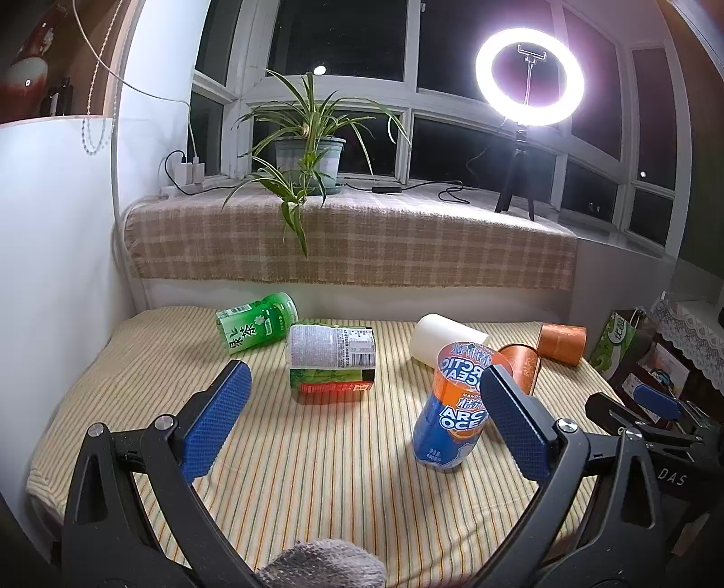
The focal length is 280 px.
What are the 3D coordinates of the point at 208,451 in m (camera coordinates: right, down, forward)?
(-0.048, 0.051, 0.067)

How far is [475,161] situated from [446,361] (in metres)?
1.226

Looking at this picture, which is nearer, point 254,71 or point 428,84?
point 254,71

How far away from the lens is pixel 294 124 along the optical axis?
46.1cm

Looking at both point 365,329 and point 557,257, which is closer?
point 365,329

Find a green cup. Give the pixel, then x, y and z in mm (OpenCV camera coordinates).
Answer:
(258, 326), at (-145, 53, 370)

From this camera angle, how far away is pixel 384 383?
13.72 inches

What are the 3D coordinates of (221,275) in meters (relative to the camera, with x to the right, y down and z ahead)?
(-0.247, -0.023, 0.447)

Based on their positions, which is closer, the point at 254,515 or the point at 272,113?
the point at 254,515

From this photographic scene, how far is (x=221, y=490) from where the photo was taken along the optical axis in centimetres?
18.5

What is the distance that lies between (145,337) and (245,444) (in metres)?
0.285

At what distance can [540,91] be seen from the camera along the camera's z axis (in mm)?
405

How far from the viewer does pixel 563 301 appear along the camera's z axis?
0.544 metres

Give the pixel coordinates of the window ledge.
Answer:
(353, 244)

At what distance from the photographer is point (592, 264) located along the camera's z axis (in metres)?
0.509

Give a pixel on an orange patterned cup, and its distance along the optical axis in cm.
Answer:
[521,367], 29.4 cm

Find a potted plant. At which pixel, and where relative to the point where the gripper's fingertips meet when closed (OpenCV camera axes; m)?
(308, 158), offset (-0.076, -0.219, 0.231)

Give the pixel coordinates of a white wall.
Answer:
[54, 272]

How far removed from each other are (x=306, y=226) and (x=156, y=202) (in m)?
0.341

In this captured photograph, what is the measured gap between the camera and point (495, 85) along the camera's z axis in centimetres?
44.7

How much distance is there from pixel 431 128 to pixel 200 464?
1.303 metres

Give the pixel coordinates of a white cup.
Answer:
[446, 337]

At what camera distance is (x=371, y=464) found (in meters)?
0.238
